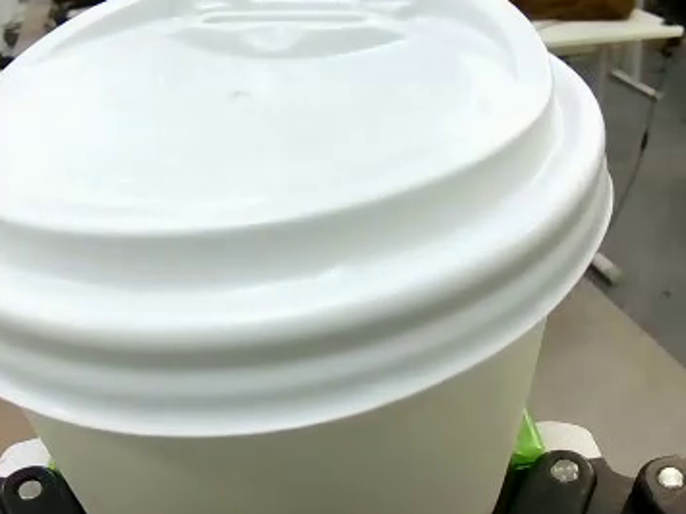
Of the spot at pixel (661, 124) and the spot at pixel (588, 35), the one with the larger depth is the spot at pixel (661, 124).
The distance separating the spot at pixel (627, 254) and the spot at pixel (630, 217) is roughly 0.29 meters.
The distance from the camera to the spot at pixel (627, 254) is 2.40 meters.
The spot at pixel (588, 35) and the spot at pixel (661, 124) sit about 1.94 meters from each other.
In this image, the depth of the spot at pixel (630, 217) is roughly 2.62 meters.
